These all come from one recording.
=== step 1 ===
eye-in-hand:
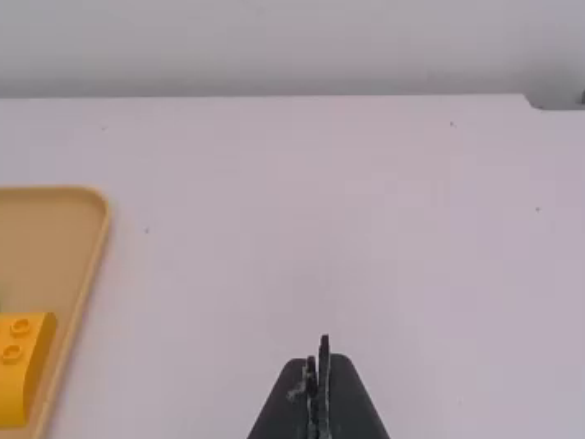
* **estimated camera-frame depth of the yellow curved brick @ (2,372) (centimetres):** 29.8
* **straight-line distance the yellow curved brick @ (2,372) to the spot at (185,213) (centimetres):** 15.6
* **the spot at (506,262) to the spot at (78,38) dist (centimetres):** 39.9
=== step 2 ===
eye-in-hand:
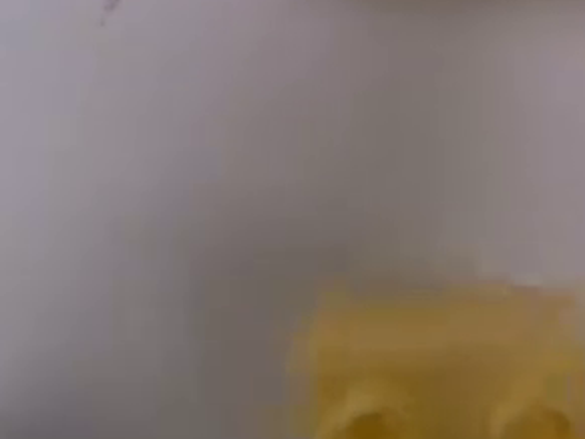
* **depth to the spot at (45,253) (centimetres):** 10.2
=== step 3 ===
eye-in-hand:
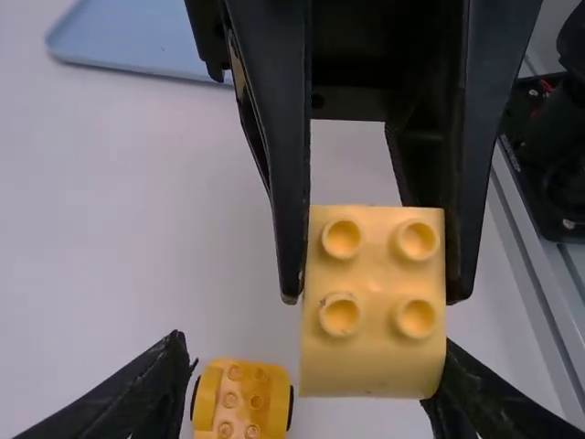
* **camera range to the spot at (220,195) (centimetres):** 32.7
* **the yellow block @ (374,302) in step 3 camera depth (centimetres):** 7.8
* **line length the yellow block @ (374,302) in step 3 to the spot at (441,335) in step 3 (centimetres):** 1.6
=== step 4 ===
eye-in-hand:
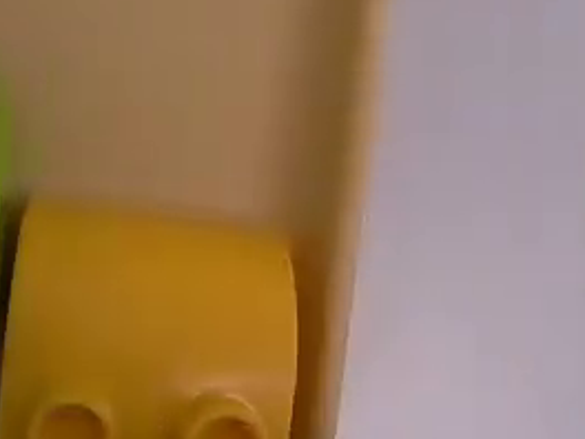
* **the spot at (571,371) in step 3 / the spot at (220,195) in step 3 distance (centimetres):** 31.8
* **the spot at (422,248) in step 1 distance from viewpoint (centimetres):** 39.3
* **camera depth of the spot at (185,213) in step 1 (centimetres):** 42.2
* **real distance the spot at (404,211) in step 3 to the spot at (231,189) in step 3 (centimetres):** 26.7
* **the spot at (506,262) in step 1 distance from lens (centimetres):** 38.4
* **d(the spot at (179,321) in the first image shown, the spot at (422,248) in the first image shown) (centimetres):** 15.1
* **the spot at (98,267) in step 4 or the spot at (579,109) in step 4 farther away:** spot at (579,109) in step 4
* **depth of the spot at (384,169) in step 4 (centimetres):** 12.0
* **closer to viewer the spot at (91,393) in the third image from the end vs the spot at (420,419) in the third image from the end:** spot at (420,419) in the third image from the end
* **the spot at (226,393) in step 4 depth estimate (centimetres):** 9.3
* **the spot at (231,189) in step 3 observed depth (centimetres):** 33.2
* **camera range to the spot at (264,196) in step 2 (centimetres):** 9.8
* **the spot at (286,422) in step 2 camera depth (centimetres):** 10.4
